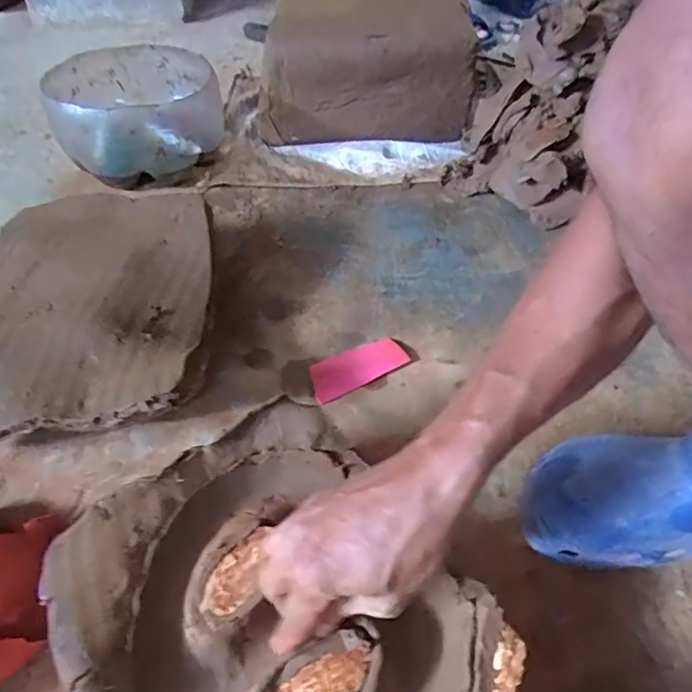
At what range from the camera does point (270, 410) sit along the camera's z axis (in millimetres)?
435

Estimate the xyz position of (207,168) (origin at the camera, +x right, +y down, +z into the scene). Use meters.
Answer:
(-0.209, -0.268, 0.804)

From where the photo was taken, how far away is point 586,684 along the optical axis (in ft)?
1.264

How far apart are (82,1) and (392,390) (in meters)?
1.335

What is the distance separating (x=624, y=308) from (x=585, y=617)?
253 millimetres

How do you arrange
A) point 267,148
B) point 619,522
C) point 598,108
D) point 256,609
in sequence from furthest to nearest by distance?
1. point 267,148
2. point 619,522
3. point 256,609
4. point 598,108

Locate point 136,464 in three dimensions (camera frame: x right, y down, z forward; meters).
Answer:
(-0.196, 0.111, 0.499)

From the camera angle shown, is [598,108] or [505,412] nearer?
[598,108]

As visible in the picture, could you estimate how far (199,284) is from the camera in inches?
22.65

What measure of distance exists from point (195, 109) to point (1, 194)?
30.3 centimetres

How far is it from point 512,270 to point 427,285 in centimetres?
11.6

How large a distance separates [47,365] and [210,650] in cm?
29.3

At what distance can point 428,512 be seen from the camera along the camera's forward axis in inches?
11.67

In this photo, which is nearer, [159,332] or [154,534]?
[154,534]

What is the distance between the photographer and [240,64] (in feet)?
3.702

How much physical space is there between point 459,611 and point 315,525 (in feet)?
0.439

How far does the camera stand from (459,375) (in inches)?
22.42

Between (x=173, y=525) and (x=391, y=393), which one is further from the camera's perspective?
(x=391, y=393)

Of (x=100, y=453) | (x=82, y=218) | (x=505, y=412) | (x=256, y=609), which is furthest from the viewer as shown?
(x=82, y=218)

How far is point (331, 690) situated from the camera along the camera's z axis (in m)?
0.331

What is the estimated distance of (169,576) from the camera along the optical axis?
380mm

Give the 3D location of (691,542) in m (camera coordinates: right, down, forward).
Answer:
(0.265, 0.151, 0.409)

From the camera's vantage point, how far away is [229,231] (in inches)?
28.62
